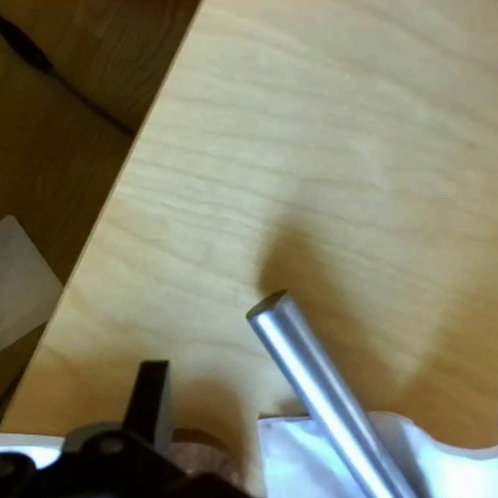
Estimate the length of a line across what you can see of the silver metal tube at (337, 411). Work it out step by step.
Real span ~ 1.8 cm
Opposite edges: (320, 423), (356, 400)
Apparent span = sqrt((356 - 320)**2 + (423 - 400)**2) = 43 px
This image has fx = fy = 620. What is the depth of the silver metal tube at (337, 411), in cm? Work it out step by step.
Depth = focal length * real span / apparent span = 620 * 1.8 / 43 = 26.0 cm
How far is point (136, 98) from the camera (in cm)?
98.7
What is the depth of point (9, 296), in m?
0.98
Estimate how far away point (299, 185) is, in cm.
27.3
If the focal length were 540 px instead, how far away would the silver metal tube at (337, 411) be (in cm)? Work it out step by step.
Depth = focal length * real span / apparent span = 540 * 1.8 / 43 = 22.6 cm
